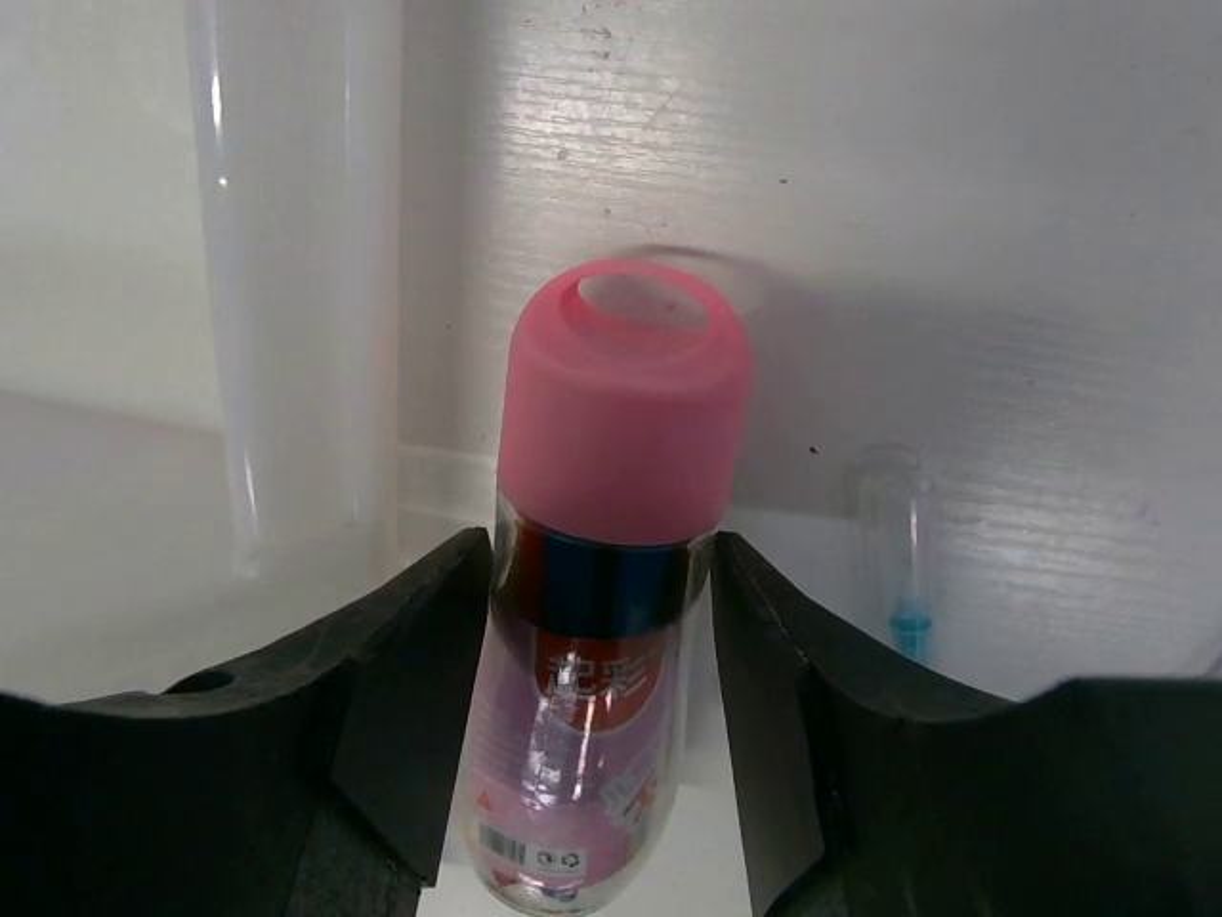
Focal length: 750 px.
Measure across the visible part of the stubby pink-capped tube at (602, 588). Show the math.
Physical size ≈ 3.7 cm
Endpoints: (496, 577), (695, 599)
Size in pixels = √((695 − 496)² + (599 − 577)²) = 200 px
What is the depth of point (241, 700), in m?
0.066
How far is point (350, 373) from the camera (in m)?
0.159
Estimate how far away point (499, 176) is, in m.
0.140
